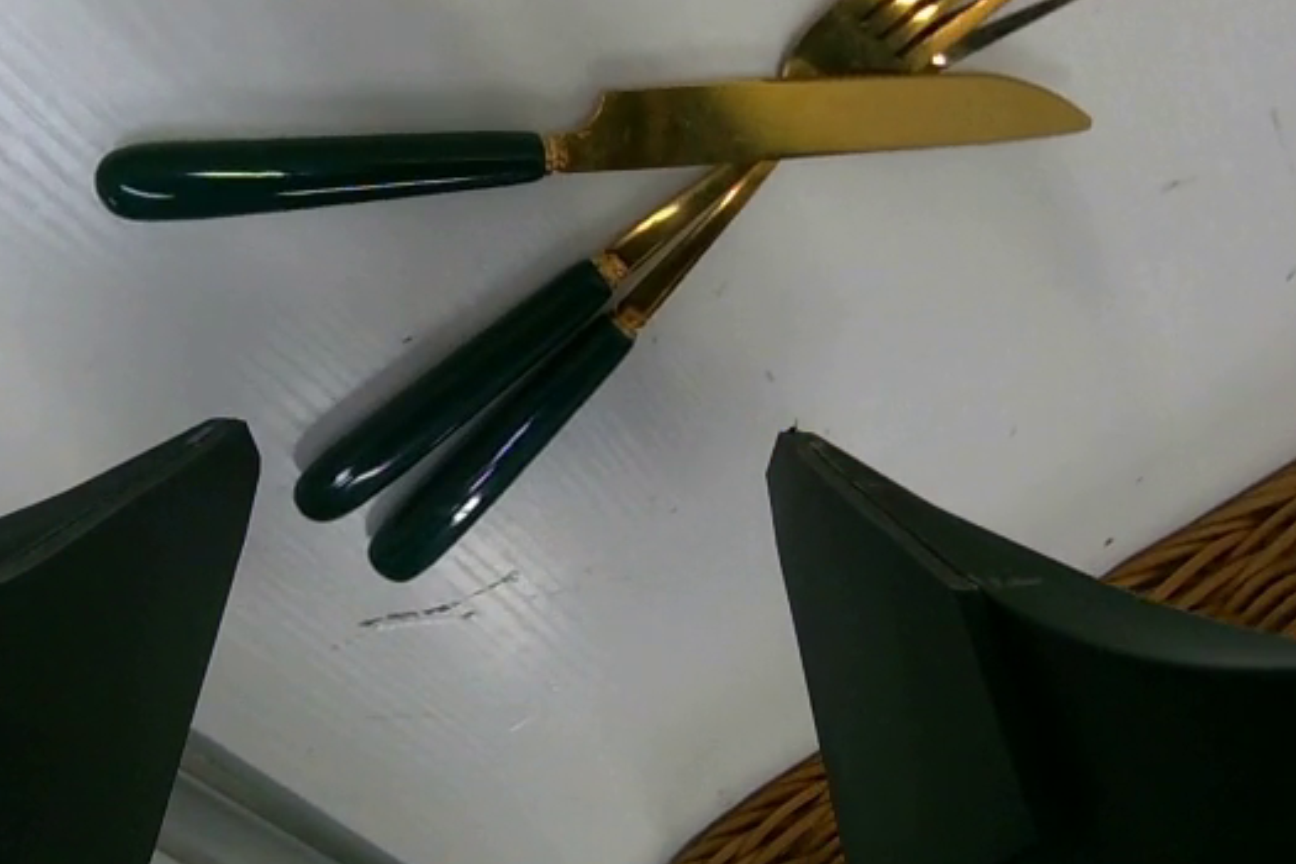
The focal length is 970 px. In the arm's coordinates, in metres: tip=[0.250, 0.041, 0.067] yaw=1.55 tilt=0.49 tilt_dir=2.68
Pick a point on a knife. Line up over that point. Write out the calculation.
Knife: pixel (825, 117)
Where the gripper would land: (452, 294)
Offset right in the picture ≈ 0.074 m
Offset up in the picture ≈ 0.037 m
Picture right, in the arm's axes = (cos(yaw), sin(yaw)) = (cos(1.55), sin(1.55)) = (0.021, 1.000)
Picture up, in the arm's axes = (-sin(yaw), cos(yaw)) = (-1.000, 0.021)
Move = offset right · picture right + offset up · picture up = 0.074 · (0.021, 1.000) + 0.037 · (-1.000, 0.021) = (-0.035, 0.075) m
Goal = tip + move = (0.250, 0.041) + (-0.035, 0.075) = (0.215, 0.116) m
Distance to move = √((-0.035)² + 0.075²) = 0.083 m
Lined up before the move (within 0.02 m)? 0.083 ≥ 0.02, so no
